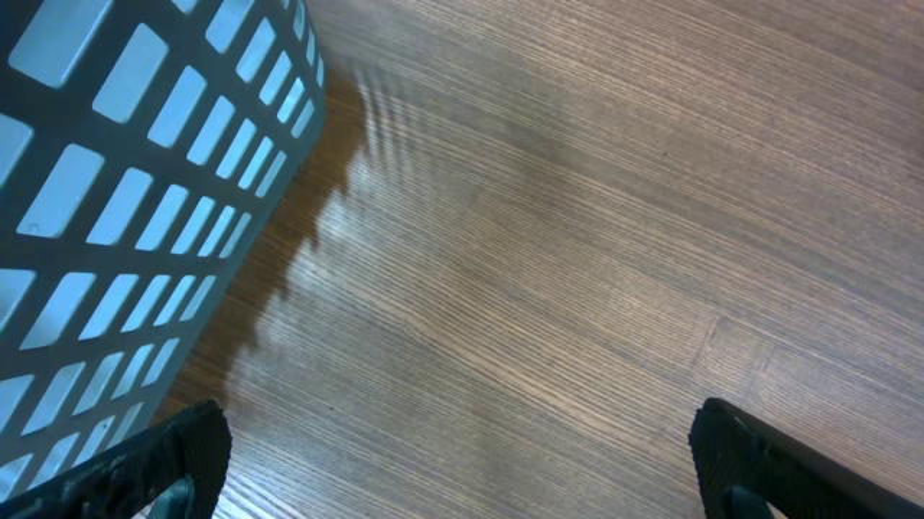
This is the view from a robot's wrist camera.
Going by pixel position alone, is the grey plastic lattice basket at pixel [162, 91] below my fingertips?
No.

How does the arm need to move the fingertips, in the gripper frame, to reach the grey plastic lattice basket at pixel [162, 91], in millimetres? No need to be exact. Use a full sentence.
For the jaws to reach the grey plastic lattice basket at pixel [162, 91], they need to travel 89 millimetres to the left, 57 millimetres up and 76 millimetres forward.

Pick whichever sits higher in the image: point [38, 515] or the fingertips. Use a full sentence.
The fingertips are higher in the image.

